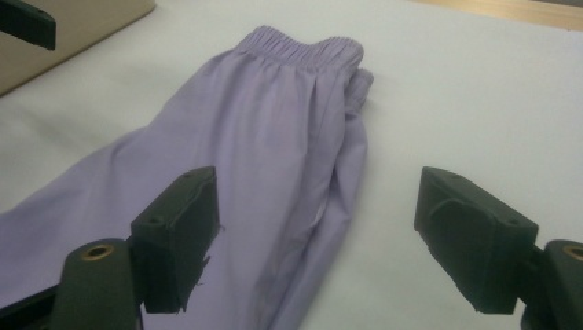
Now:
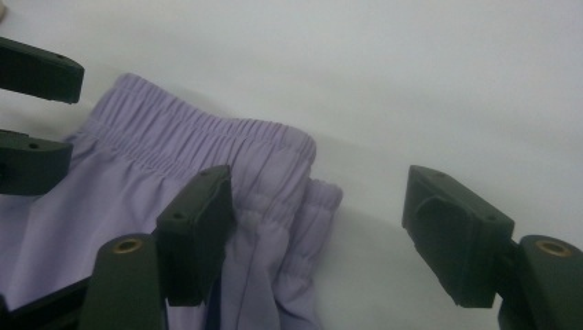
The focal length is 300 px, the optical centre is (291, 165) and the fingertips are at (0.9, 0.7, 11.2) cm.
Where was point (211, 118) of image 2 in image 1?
[306, 46]
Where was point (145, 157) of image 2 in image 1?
[272, 57]
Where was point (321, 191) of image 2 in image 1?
[363, 73]
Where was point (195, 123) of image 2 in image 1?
[298, 46]
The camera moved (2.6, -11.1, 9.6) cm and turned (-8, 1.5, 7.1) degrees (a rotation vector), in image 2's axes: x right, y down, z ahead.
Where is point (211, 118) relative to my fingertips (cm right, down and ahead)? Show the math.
In image 1: (306, 46)
Lens distortion: small
With the camera's turn undone = (306, 46) rotated by (8, -1.5, -7.1) degrees = (280, -6)
Parallax in y = -6 - 118 = -124 px
Pixels from centre = -6 - 165 = -171 px
Depth = (focal length × move down - pixels from centre × move ahead) / parallax = (300 × (-11.1) - (-171) × 9.6) / (-124) = (-3330 - (-1641.6)) / (-124) = -1688.4 / (-124) = 13.6 cm
Right of the camera = (x - centre x) × depth / focal length = (211 - 291) × 13.6 / 300 = -3.6 cm
Down from the camera = (y - centre y) × depth / focal length = (118 - 165) × 13.6 / 300 = -2.1 cm
From the fingertips = (right, down, depth) - fingertips = (-3.6, -2.1, 13.6) - (0.9, 0.7, 11.2) = (-4.5, -2.8, 2.4) cm
Between the fingers? no
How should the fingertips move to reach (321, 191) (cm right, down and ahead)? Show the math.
In image 1: (363, 73)
Lens distortion: small
With the camera's turn undone = (363, 73) rotated by (8, -1.5, -7.1) degrees = (343, 17)
Parallax in y = 17 - 191 = -174 px
Pixels from centre = 17 - 165 = -148 px
Depth = (focal length × move down - pixels from centre × move ahead) / parallax = (300 × (-11.1) - (-148) × 9.6) / (-174) = (-3330 - (-1420.8)) / (-174) = -1909.2 / (-174) = 11.0 cm
Right of the camera = (x - centre x) × depth / focal length = (321 - 291) × 11.0 / 300 = 1.1 cm
Down from the camera = (y - centre y) × depth / focal length = (191 - 165) × 11.0 / 300 = 1.0 cm
From the fingertips = (right, down, depth) - fingertips = (1.1, 1.0, 11.0) - (0.9, 0.7, 11.2) = (0.2, 0.3, -0.2) cm
Between the fingers? yes
